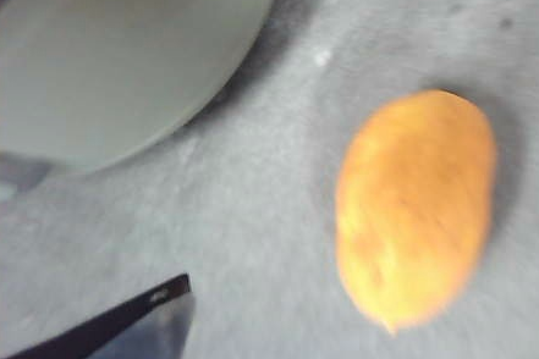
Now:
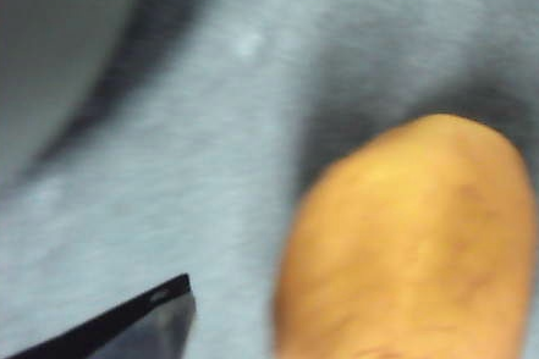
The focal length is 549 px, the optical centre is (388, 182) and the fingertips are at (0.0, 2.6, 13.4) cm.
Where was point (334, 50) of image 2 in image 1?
[375, 62]
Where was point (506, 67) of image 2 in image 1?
[481, 74]
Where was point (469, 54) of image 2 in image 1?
[459, 66]
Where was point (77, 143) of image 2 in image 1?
[209, 117]
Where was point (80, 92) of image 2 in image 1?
[216, 86]
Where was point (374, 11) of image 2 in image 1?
[401, 39]
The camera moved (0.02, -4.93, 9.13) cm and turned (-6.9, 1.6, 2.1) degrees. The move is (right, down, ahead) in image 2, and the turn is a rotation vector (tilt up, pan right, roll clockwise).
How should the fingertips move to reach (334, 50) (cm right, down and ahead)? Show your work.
Same point in image 1: (375, 62)
Lens distortion: small
Corrected for the turn = (375, 62) rotated by (6.9, -1.6, -2.1) degrees = (353, -9)
Disparity in y = -9 - 50 = -59 px
Pixels from centre = -9 - 182 = -191 px
Depth = (focal length * move down - pixels from centre * move ahead) / disparity = (549 * (-4.93) - (-191) * 9.13) / (-59) = (-2706.57 - (-1743.83)) / (-59) = -962.74 / (-59) = 16.3 cm
Right of the camera = (x - centre x) * depth / focal length = (334 - 388) * 16.3 / 549 = -1.6 cm
Down from the camera = (y - centre y) * depth / focal length = (50 - 182) * 16.3 / 549 = -3.9 cm
From the fingertips = (right, down, depth) - fingertips = (-1.6, -3.9, 16.3) - (0.0, 2.6, 13.4) = (-1.6, -6.5, 2.9) cm
Is that point where the fingertips would close? no
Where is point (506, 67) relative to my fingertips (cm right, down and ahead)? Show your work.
Same point in image 1: (481, 74)
Lens distortion: small
Corrected for the turn = (481, 74) rotated by (6.9, -1.6, -2.1) degrees = (463, 1)
Disparity in y = 1 - 67 = -66 px
Pixels from centre = 1 - 182 = -181 px
Depth = (focal length * move down - pixels from centre * move ahead) / disparity = (549 * (-4.93) - (-181) * 9.13) / (-66) = (-2706.57 - (-1652.53)) / (-66) = -1054.04 / (-66) = 16.0 cm
Right of the camera = (x - centre x) * depth / focal length = (506 - 388) * 16.0 / 549 = 3.4 cm
Down from the camera = (y - centre y) * depth / focal length = (67 - 182) * 16.0 / 549 = -3.4 cm
From the fingertips = (right, down, depth) - fingertips = (3.4, -3.4, 16.0) - (0.0, 2.6, 13.4) = (3.4, -6.0, 2.6) cm
Is that point where the fingertips would close? no
